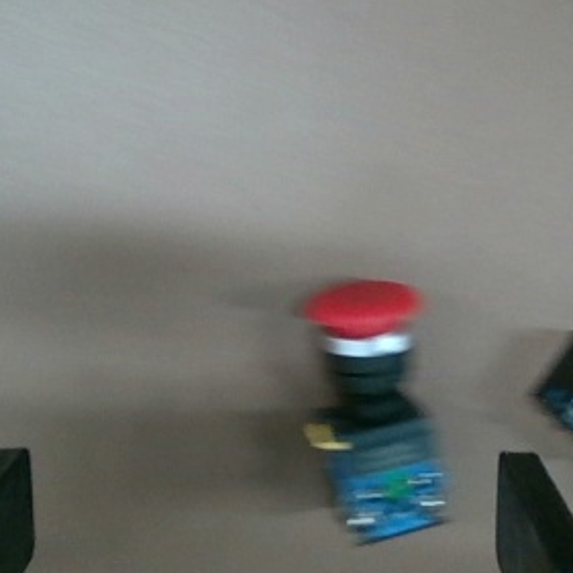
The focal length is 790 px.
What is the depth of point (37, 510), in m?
0.271
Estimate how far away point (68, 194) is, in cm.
27.1
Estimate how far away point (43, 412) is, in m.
0.271
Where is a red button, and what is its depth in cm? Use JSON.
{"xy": [366, 308], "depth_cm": 28.3}
